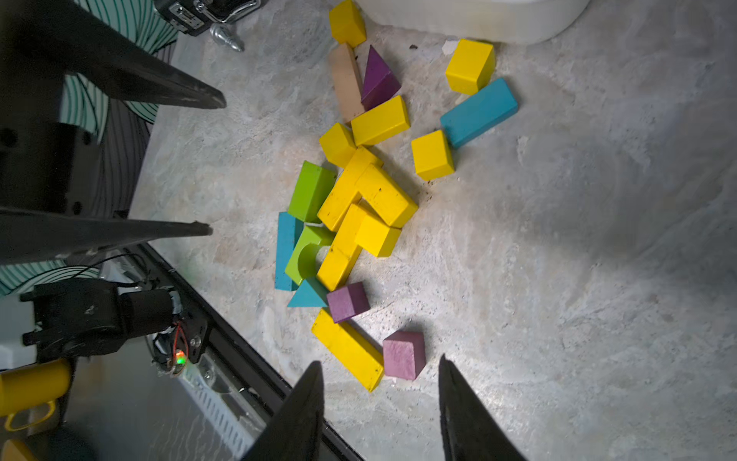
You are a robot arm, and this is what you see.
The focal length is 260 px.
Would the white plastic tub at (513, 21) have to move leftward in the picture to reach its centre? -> yes
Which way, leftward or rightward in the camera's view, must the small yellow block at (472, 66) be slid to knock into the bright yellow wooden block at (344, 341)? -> leftward
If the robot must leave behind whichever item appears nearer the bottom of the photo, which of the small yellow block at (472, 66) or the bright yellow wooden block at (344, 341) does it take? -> the small yellow block
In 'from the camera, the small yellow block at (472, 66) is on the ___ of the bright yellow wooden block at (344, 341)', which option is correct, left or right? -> right
